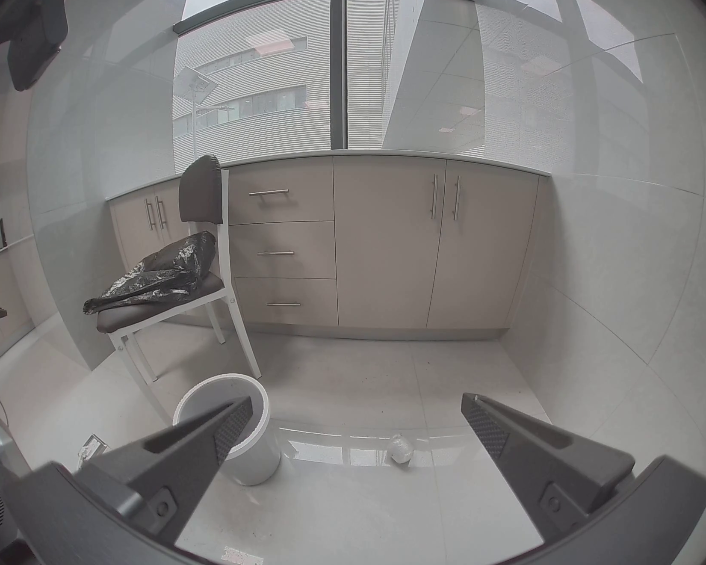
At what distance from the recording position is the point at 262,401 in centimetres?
48.1

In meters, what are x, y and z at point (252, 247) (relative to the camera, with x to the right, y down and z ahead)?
(-0.394, -0.140, 0.818)

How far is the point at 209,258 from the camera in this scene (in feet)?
2.095

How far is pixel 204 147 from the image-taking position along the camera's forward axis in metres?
1.108

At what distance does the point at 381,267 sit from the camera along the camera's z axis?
2.677ft

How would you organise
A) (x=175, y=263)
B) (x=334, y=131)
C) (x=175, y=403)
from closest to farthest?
(x=175, y=263) < (x=175, y=403) < (x=334, y=131)

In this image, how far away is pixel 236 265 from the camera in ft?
2.812

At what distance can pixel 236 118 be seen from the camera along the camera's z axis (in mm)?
1029

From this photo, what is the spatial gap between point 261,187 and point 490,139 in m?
1.208

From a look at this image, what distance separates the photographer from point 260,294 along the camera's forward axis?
0.904 metres

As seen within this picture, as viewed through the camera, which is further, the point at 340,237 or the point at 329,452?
the point at 340,237

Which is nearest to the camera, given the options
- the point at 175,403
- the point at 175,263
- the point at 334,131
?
the point at 175,263

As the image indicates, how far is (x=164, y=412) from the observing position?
495mm

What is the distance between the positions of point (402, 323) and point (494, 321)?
0.424m

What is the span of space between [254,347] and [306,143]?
42.27 inches

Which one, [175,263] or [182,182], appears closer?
[175,263]

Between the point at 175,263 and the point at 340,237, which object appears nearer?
the point at 175,263

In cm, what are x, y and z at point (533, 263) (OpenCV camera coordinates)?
(72.4, -7.9, 74.0)

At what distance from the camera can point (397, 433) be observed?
594mm

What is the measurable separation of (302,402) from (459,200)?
88.3 cm

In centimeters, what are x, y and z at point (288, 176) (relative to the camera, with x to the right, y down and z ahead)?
(-21.9, -36.4, 70.2)

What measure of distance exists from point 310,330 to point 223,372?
0.433 metres

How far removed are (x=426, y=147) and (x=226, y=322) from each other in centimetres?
144.2
